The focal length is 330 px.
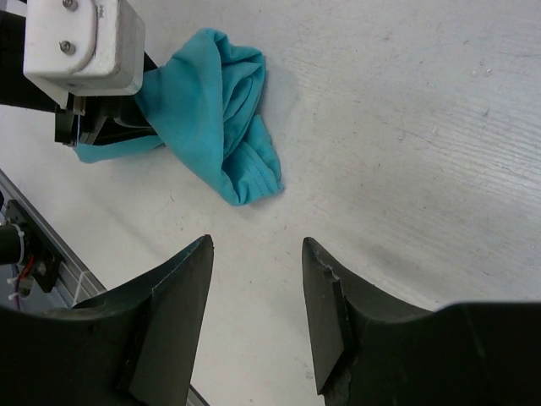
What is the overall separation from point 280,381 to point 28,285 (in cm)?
49.3

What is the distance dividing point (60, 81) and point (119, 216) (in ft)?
0.83

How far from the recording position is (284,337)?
0.27 metres

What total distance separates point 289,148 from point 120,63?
138mm

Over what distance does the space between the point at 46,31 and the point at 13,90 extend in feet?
0.26

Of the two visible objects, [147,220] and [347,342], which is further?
[147,220]

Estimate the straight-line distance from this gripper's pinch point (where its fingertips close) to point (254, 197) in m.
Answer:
0.11

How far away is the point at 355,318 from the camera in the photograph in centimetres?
6.4

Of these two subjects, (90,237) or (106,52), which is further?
(90,237)

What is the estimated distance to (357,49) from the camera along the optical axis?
228 millimetres

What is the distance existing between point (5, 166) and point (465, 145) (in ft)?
2.40

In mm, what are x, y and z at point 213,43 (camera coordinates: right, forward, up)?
(-41, 233, 117)

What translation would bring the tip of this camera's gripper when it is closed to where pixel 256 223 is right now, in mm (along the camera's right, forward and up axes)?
(-6, 130, 3)

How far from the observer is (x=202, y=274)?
0.416ft

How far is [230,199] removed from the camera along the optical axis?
25.5cm

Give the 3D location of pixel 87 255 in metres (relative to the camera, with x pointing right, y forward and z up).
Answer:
(-0.245, 0.440, -0.064)

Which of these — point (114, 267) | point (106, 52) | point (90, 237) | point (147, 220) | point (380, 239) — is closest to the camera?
point (106, 52)

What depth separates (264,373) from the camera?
27.7cm

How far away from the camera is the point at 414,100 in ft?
0.68

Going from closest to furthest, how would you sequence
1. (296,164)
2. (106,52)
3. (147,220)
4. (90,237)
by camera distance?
(106,52), (296,164), (147,220), (90,237)

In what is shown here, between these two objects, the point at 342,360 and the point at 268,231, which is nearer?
the point at 342,360

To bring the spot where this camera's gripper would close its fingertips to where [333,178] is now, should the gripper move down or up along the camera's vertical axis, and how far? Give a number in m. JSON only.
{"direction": "up", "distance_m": 0.038}

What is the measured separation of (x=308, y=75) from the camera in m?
0.25

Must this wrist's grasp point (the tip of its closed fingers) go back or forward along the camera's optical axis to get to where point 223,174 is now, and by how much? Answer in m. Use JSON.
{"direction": "forward", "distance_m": 0.094}

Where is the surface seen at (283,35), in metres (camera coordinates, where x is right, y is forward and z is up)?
(0.010, 0.262, 0.137)

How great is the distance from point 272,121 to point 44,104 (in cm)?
15.9

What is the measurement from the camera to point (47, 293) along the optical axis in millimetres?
509
